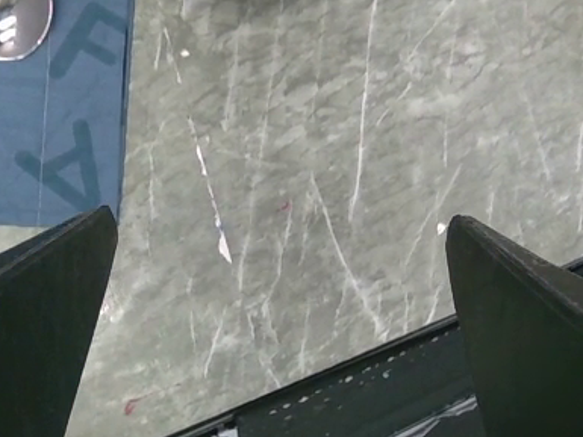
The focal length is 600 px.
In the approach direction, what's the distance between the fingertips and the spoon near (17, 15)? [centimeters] ~21.1 centimeters.
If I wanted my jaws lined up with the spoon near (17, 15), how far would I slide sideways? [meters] Left: 0.171 meters.
